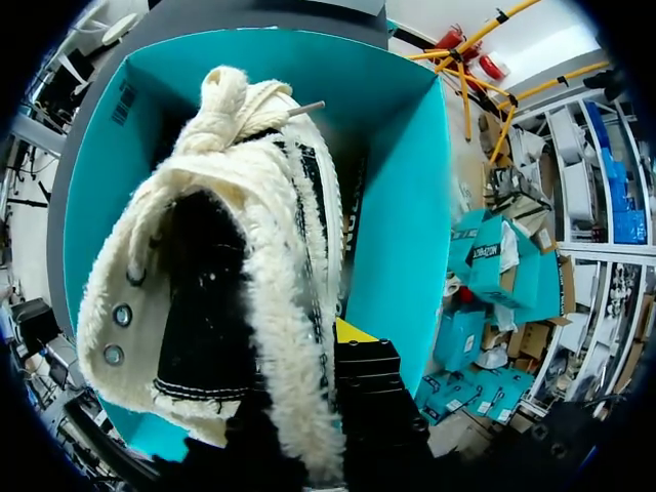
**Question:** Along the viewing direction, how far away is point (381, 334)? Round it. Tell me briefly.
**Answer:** I'd estimate 17 cm.

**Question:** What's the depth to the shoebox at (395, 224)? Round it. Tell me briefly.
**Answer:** It's 18 cm away.

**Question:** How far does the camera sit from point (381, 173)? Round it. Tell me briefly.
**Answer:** 21 cm or so.

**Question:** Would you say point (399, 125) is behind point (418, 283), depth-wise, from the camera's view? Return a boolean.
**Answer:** True

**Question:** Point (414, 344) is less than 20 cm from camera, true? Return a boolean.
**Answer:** True

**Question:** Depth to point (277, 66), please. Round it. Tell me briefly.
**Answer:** Roughly 14 cm.

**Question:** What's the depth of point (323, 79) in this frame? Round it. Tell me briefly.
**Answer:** I'd estimate 16 cm.

